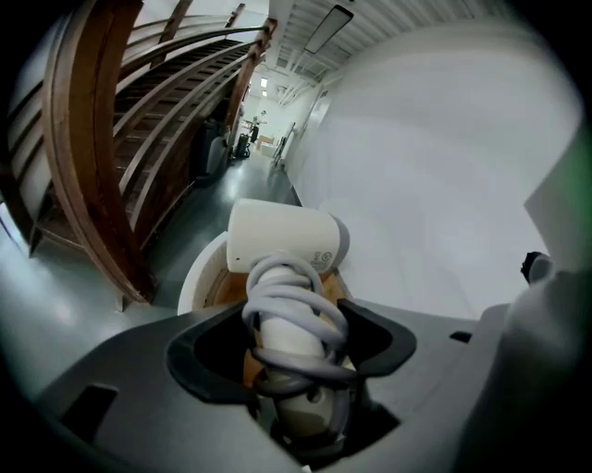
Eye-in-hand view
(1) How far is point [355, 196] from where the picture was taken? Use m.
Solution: 1.044
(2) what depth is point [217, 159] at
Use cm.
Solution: 146.3
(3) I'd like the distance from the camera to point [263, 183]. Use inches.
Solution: 89.5
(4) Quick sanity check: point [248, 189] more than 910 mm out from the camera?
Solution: yep
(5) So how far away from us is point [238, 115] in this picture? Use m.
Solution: 1.665
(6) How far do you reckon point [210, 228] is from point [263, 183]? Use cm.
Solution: 142.3
